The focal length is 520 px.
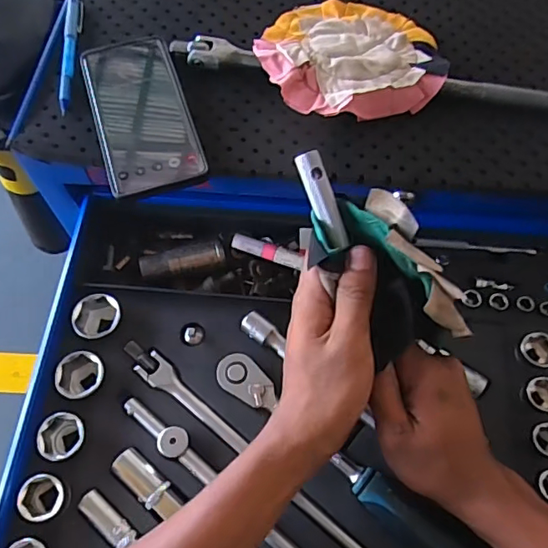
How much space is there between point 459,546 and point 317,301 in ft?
0.676

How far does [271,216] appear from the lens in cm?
50.6

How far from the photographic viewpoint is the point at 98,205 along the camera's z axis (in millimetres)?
493

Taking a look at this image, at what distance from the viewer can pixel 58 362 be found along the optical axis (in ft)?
1.374

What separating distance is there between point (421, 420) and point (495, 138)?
0.241 m

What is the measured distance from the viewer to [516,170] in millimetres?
413

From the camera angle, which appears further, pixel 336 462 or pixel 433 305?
pixel 336 462

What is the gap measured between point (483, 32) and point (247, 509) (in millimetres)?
449

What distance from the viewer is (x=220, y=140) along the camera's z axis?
0.435 m

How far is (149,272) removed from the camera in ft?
1.539

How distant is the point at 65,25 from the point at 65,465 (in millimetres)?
389

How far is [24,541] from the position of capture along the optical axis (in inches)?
14.44

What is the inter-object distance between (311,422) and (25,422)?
8.95 inches

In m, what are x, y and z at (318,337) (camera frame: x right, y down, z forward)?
(0.028, 0.040, 0.326)

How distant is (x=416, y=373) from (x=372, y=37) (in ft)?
0.993

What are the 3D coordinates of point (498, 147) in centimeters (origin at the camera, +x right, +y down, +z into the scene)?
(18.2, -10.3, 42.2)

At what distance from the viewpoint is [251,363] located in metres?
0.428

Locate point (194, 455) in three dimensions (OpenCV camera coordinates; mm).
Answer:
(-62, 141, 399)

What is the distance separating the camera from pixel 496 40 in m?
0.471

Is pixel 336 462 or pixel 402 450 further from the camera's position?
pixel 336 462

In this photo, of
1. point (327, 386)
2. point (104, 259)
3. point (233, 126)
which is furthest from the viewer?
point (104, 259)

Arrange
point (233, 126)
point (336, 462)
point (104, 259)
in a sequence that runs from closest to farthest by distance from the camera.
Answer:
point (336, 462) < point (233, 126) < point (104, 259)
